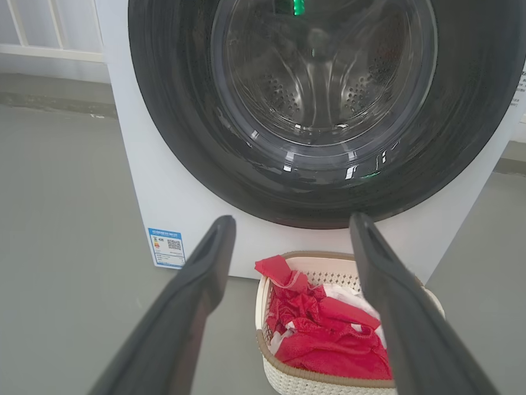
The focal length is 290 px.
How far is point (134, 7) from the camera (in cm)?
33.0
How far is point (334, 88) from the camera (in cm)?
43.2
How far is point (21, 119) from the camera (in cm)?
121.4
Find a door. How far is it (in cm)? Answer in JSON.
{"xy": [173, 116], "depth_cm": 40.3}
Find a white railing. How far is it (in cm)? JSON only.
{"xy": [3, 46], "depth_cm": 121.6}
